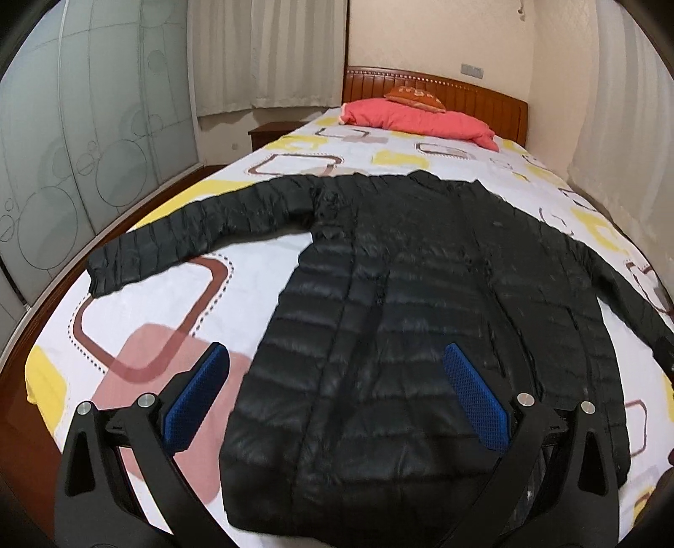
Prompt: I'm wondering how far the small orange cushion @ <415, 93> is from the red pillow @ <421, 122>. [cm] No need to be exact. Answer in JSON.
Response: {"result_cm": 24}

Prompt: need distance the spot at pixel <185, 102> to the bed @ <177, 295>
[cm] No need to be exact. Answer in JSON.
Response: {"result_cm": 234}

Prompt: Compute the depth difference, the red pillow @ <421, 122> minus the black quilted jacket @ <421, 321>. [cm] No need to be exact. Answer in JSON.
Response: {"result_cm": 91}

Prompt: Depth-wise, which is further back, the bed @ <177, 295> or the spot at pixel <219, 214>? Answer in JSON.
Response: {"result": "spot at pixel <219, 214>"}

Prompt: What's the range from the camera to the spot at pixel <382, 445>, in cm? No need to be exact. Answer in JSON.
Response: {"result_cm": 15}

Prompt: What's the depth to the wooden headboard @ <463, 91>, in cm? No need to be exact. Answer in JSON.
Response: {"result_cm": 131}

Prompt: Kindly provide the distance between the spot at pixel <520, 362> and the wooden headboard @ <463, 91>. [cm] No need to be exact. Answer in JSON.
Response: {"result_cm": 187}

Prompt: Which is closer to the camera if you compare the spot at pixel <271, 413> and the small orange cushion @ <415, 93>? Answer in JSON.
Response: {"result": "spot at pixel <271, 413>"}

